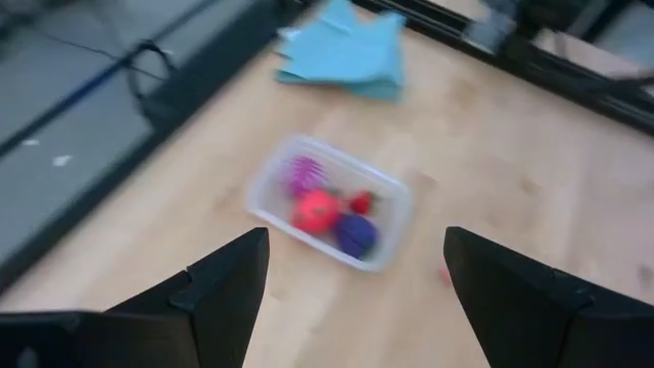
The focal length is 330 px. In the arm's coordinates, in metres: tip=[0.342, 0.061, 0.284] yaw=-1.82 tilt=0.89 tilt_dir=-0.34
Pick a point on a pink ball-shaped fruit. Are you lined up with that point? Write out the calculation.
Pink ball-shaped fruit: at (308, 179)
Where the gripper would land, going straight down: (311, 339)
Offset right in the image ≈ -0.012 m
Offset up in the image ≈ 0.176 m
Image right, in the arm's axes = (cos(yaw), sin(yaw)) = (cos(-1.82), sin(-1.82)) = (-0.247, -0.969)
Image up, in the arm's axes = (-sin(yaw), cos(yaw)) = (0.969, -0.247)
Move = offset right × image right + offset up × image up = -0.012 × (-0.247, -0.969) + 0.176 × (0.969, -0.247) = (0.174, -0.032) m
Target = tip + move = (0.342, 0.061) + (0.174, -0.032) = (0.516, 0.029) m
Distance to move = √(0.174² + (-0.032)²) = 0.177 m
Lined up (within 0.02 m)? 0.177 ≥ 0.02, so no
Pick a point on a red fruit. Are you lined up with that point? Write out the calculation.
Red fruit: at (362, 203)
Where the gripper would land, going straight down: (311, 339)
Offset right in the image ≈ 0.058 m
Offset up in the image ≈ 0.154 m
Image right, in the arm's axes = (cos(yaw), sin(yaw)) = (cos(-1.82), sin(-1.82)) = (-0.247, -0.969)
Image up, in the arm's axes = (-sin(yaw), cos(yaw)) = (0.969, -0.247)
Move = offset right × image right + offset up × image up = 0.058 × (-0.247, -0.969) + 0.154 × (0.969, -0.247) = (0.135, -0.094) m
Target = tip + move = (0.342, 0.061) + (0.135, -0.094) = (0.477, -0.033) m
Distance to move = √(0.135² + (-0.094)²) = 0.165 m
Lined up (within 0.02 m)? 0.165 ≥ 0.02, so no
